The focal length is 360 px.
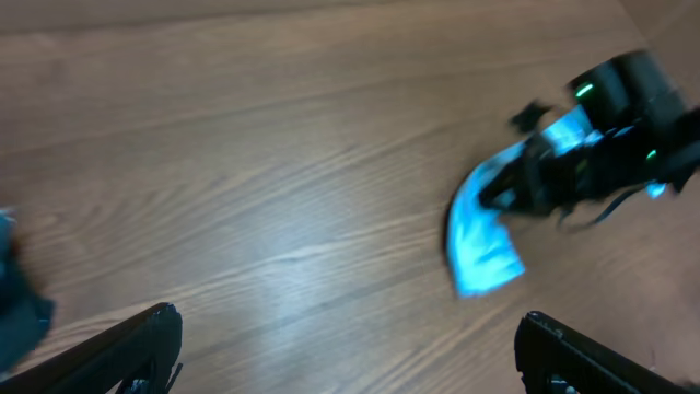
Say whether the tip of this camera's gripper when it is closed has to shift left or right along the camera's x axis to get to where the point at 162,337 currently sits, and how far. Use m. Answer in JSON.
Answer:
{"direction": "left", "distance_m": 0.046}

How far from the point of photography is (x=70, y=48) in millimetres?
459

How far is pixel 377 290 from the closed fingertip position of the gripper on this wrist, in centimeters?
37.2

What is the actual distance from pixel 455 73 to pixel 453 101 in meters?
0.059

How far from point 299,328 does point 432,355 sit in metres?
0.172

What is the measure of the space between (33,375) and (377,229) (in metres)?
0.435

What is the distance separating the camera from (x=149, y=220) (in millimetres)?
415

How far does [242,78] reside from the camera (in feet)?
1.667

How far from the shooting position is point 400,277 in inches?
18.47

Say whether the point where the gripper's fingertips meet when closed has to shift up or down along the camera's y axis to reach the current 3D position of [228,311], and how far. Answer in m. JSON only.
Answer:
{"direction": "down", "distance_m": 0.096}

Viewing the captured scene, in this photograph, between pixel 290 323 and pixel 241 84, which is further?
pixel 241 84

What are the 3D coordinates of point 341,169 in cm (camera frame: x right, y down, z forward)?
(-1.3, -4.0, 50.0)

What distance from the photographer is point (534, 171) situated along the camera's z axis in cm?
38.5

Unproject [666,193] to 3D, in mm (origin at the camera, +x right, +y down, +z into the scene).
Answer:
(581, -9, 648)

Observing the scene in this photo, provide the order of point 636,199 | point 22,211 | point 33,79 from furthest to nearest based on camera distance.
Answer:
point 636,199 → point 33,79 → point 22,211

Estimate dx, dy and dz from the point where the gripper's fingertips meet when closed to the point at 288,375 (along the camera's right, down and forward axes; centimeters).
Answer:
(-7.0, 16.7, 30.3)

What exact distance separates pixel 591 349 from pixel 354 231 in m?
0.406

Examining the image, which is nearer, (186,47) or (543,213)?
(543,213)

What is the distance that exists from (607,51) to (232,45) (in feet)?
2.497

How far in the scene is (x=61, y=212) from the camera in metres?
0.395

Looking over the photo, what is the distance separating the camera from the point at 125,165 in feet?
1.407

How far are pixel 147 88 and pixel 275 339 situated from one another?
364mm

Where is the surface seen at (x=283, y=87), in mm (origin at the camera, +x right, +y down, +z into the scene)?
(-99, -163, 521)

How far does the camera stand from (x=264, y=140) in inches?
19.10

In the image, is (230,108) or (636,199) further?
(636,199)

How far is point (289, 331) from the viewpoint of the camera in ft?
1.357

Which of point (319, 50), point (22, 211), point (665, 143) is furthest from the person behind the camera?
point (319, 50)
